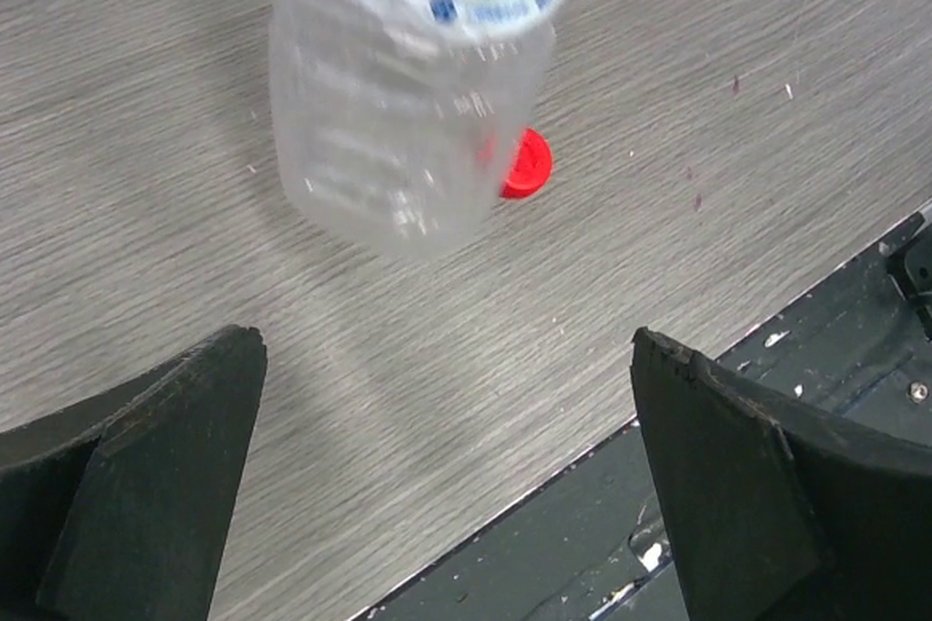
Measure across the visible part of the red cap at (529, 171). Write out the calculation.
True span: about 2.8 cm
Opposite edges: (521, 196), (542, 139)
Span in the image = sqrt((542 - 521)^2 + (196 - 139)^2) = 61 px
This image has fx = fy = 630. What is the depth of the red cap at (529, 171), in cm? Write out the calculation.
Distance from the camera = focal length * true span / span in the image = 630 * 2.8 / 61 = 28.9 cm
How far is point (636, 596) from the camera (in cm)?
26.9
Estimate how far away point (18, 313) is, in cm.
22.2
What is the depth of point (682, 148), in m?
0.32
